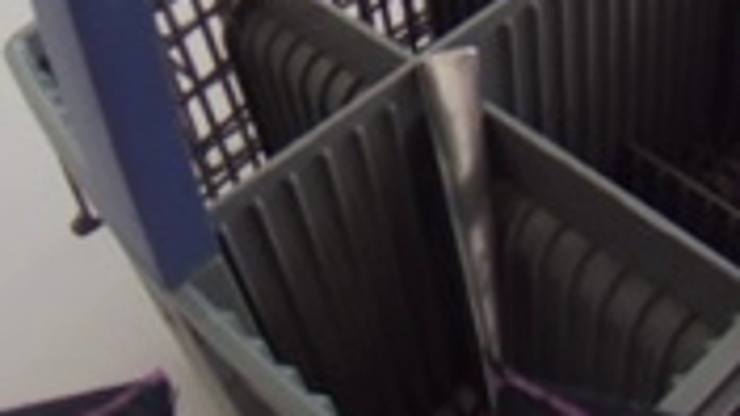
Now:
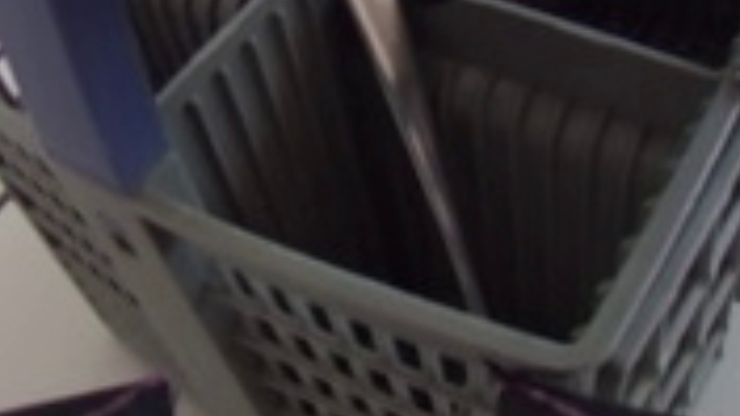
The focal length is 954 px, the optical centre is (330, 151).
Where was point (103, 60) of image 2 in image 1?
moved
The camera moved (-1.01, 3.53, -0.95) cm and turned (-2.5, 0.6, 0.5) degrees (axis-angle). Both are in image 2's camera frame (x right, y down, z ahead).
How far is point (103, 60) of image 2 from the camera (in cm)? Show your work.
Match in image 1: it moved, so can't triangulate
Estimated depth ≈ 11.7 cm
